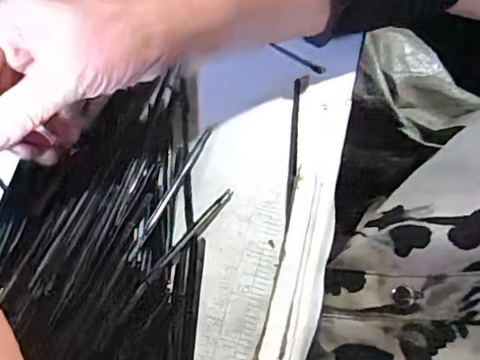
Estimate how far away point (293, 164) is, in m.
0.307
